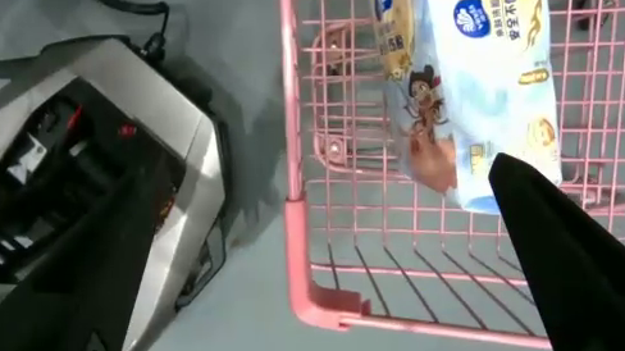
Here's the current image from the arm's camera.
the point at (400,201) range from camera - 102.0 centimetres.
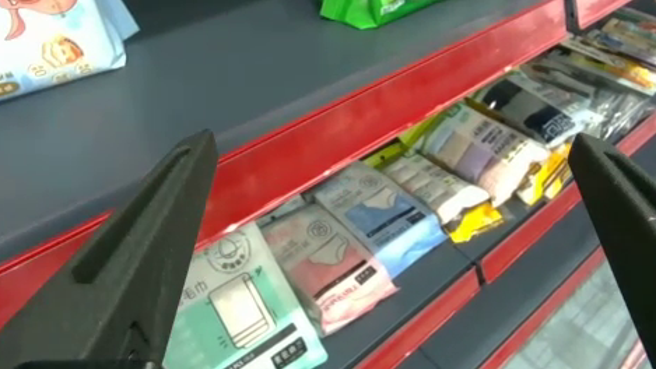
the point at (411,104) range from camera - 31.1 centimetres.
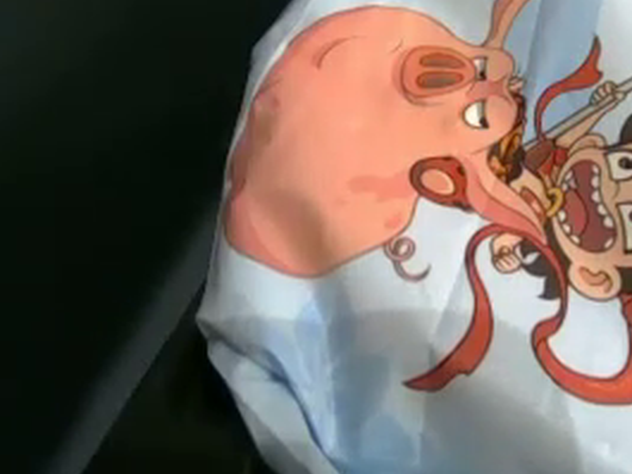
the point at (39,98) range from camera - 30.6 centimetres.
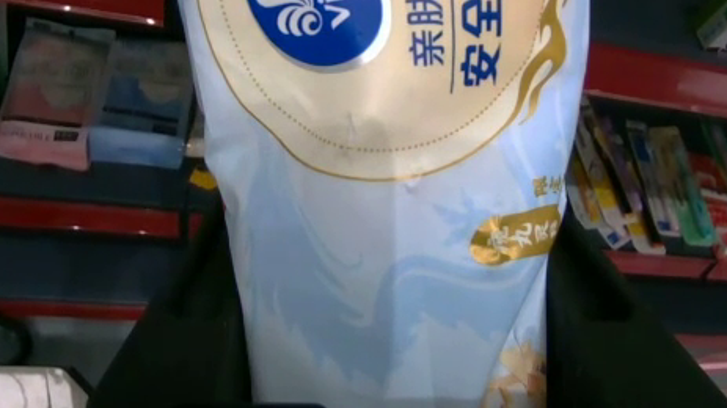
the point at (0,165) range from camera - 63.0 centimetres.
